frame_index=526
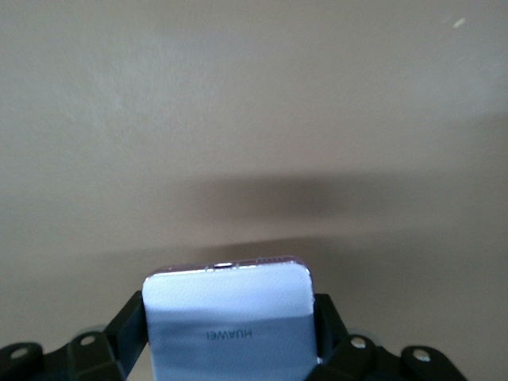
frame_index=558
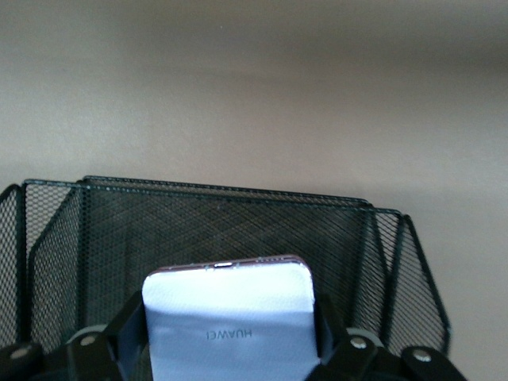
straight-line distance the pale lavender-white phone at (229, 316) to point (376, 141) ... 19.9 centimeters.
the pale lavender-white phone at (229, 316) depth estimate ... 13.3 centimeters.
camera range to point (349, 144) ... 26.3 centimeters.
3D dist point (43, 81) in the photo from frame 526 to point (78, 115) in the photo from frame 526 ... 2.8 centimeters.
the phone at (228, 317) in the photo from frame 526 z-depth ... 13.3 centimeters.
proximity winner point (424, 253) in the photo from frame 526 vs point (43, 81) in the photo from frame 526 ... Point (43, 81) in the photo from frame 526.
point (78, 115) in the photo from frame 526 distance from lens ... 19.2 centimeters.
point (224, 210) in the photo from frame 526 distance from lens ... 20.6 centimeters.
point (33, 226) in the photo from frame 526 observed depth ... 20.0 centimeters.
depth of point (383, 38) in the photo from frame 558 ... 25.7 centimeters.
